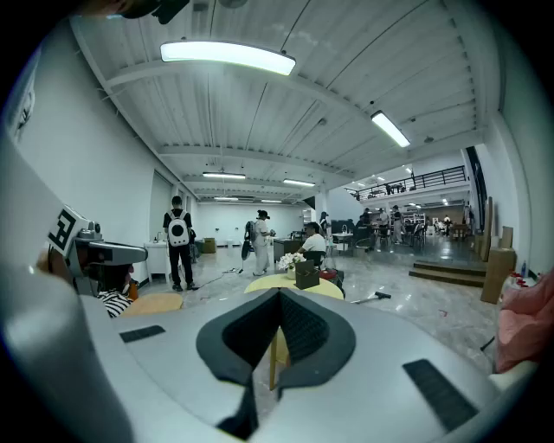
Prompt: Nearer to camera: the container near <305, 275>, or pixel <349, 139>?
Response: the container near <305, 275>

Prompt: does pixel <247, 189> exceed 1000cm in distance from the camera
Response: no

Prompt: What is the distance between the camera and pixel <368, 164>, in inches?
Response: about 129.6in

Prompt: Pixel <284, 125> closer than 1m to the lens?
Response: no

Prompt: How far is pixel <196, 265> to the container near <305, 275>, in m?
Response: about 3.819m

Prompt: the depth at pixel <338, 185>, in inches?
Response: about 176.1in

